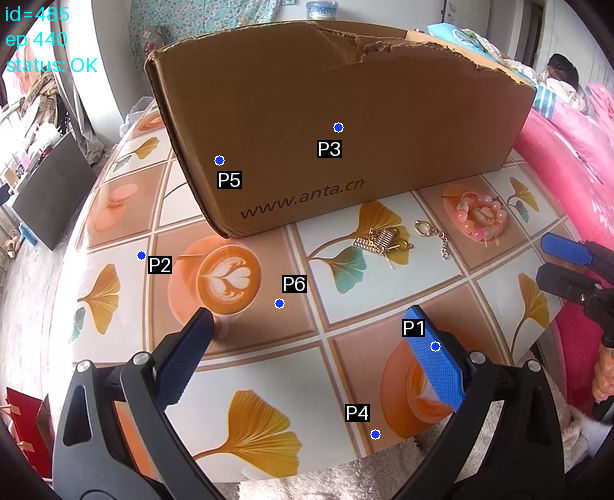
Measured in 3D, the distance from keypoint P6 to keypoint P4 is 85 millimeters.
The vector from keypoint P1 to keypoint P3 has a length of 103 millimeters.
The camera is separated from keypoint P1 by 75 millimeters.
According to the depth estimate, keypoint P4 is 82 millimeters from the camera.
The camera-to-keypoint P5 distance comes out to 94 millimeters.
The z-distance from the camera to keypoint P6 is 122 millimeters.
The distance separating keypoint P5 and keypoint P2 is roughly 102 millimeters.
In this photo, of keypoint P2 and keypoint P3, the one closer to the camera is keypoint P3.
